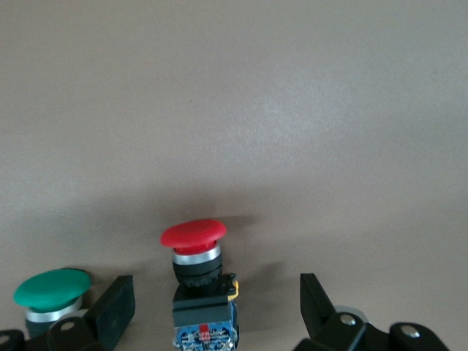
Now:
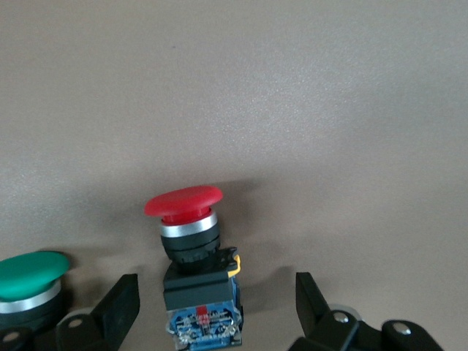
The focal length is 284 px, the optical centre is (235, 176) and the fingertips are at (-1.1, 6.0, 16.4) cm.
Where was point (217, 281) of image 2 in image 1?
[219, 303]
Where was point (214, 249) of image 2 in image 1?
[217, 276]
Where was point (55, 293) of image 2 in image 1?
[78, 307]
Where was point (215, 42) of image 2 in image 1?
[225, 99]
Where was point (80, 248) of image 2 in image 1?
[100, 268]
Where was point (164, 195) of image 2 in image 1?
[176, 227]
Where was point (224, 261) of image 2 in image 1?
[225, 286]
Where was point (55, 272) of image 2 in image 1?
[78, 288]
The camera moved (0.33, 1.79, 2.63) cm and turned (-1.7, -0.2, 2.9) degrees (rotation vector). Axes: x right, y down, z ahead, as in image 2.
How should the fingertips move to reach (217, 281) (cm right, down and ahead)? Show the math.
Match in image 1: (219, 303)
Lens distortion: small, but the point shifts too little to triangulate reliably
Depth by eye ≈ 14.0 cm
Right of the camera = (x − centre x) × depth / focal length = (217 − 235) × 14.0 / 284 = -0.9 cm
Down from the camera = (y − centre y) × depth / focal length = (281 − 176) × 14.0 / 284 = 5.2 cm
From the fingertips = (right, down, depth) − fingertips = (-0.9, 5.2, 14.0) − (-1.1, 6.0, 16.4) = (0.2, -0.8, -2.4) cm
Between the fingers? maybe
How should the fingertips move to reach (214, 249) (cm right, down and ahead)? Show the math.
Match in image 1: (217, 276)
Lens distortion: small
With the camera's turn undone = (217, 276) rotated by (1.7, 0.2, -2.9) degrees = (223, 267)
Parallax in y = 267 − 249 = 18 px
Pixels from centre = 267 − 176 = 91 px
Depth = (focal length × move down − pixels from centre × move ahead) / parallax = (284 × 1.79 − 91 × 2.63) / 18 = (508.36 − 239.33) / 18 = 269.03 / 18 = 14.9 cm
Right of the camera = (x − centre x) × depth / focal length = (214 − 235) × 14.9 / 284 = -1.1 cm
Down from the camera = (y − centre y) × depth / focal length = (249 − 176) × 14.9 / 284 = 3.8 cm
From the fingertips = (right, down, depth) − fingertips = (-1.1, 3.8, 14.9) − (-1.1, 6.0, 16.4) = (0.0, -2.2, -1.5) cm
Between the fingers? no
